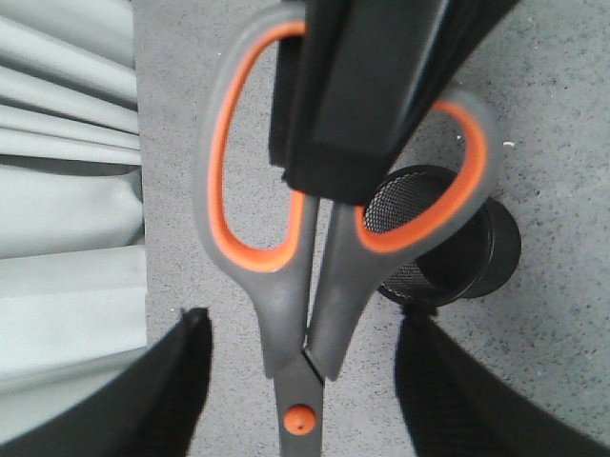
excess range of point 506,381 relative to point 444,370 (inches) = 10.0
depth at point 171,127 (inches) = 23.6
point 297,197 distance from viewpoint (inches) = 4.4
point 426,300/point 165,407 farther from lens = point 426,300
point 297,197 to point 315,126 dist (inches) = 0.7
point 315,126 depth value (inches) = 4.1
